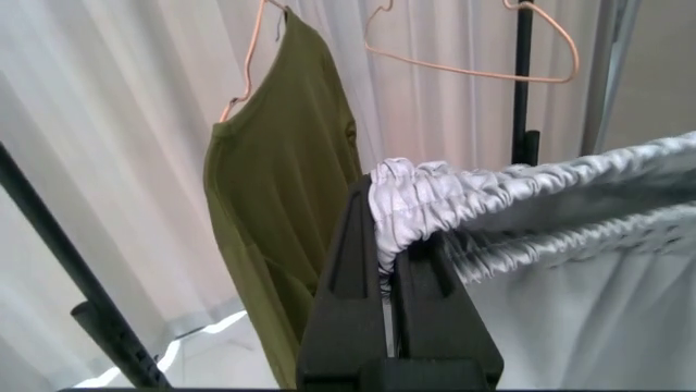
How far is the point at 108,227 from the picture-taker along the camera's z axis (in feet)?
3.484

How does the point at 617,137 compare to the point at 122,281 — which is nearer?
the point at 122,281

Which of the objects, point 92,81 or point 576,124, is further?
point 576,124

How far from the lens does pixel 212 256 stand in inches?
47.97

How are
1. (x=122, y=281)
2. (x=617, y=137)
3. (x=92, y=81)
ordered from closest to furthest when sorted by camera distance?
(x=92, y=81) < (x=122, y=281) < (x=617, y=137)

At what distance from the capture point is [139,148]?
39.49 inches

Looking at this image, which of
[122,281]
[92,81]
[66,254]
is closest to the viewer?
[66,254]

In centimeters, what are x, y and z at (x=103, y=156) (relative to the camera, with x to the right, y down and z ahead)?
(-64.4, -12.3, 97.9)

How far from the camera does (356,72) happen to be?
112.6cm

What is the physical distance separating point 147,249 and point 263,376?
54.7 cm

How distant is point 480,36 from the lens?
4.198 ft

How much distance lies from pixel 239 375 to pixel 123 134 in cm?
81.8

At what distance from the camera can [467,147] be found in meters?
1.442

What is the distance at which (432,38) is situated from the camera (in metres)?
1.205

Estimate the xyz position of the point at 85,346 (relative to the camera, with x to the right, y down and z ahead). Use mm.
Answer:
(-826, 476, 1168)

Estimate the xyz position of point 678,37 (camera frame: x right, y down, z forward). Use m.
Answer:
(1.113, -0.535, 1.138)

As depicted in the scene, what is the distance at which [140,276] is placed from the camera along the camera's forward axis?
1.164 metres

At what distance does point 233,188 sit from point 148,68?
31.57 inches

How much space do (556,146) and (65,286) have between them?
2021 mm

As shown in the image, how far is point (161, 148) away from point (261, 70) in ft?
1.196

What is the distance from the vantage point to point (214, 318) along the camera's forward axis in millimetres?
1332

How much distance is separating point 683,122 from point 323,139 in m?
1.385

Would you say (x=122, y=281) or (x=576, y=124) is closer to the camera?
(x=122, y=281)
